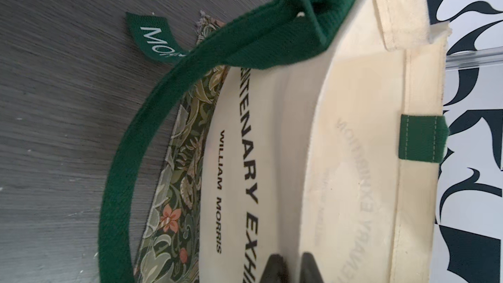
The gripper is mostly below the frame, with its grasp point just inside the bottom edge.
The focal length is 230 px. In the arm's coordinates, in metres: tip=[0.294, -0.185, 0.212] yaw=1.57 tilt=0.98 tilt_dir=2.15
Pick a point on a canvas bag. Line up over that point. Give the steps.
Canvas bag: at (333, 126)
Where the gripper would land: (241, 250)
Offset right in the image ~ 0.150 m
Offset up in the image ~ 0.062 m
Image right, in the arm's axes = (cos(yaw), sin(yaw)) = (cos(1.57), sin(1.57)) = (0.001, 1.000)
Image up, in the arm's axes = (-sin(yaw), cos(yaw)) = (-1.000, 0.001)
Move = offset right * image right + offset up * image up = 0.150 * (0.001, 1.000) + 0.062 * (-1.000, 0.001) = (-0.062, 0.150) m
Goal = tip + move = (0.294, -0.185) + (-0.062, 0.150) = (0.232, -0.035) m
Distance to move = sqrt((-0.062)**2 + 0.150**2) = 0.162 m
Lined up before moving (within 0.02 m)? 0.162 >= 0.02, so no
